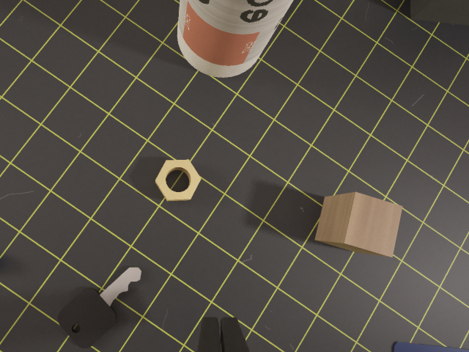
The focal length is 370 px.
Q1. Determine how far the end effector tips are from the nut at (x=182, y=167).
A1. 7.5 cm

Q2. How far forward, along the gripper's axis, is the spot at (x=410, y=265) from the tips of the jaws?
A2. 4.4 cm

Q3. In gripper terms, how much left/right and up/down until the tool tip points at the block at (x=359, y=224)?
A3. Right: 6.2 cm; up: 4.1 cm

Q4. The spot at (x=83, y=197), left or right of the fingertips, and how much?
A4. Left: 6.6 cm

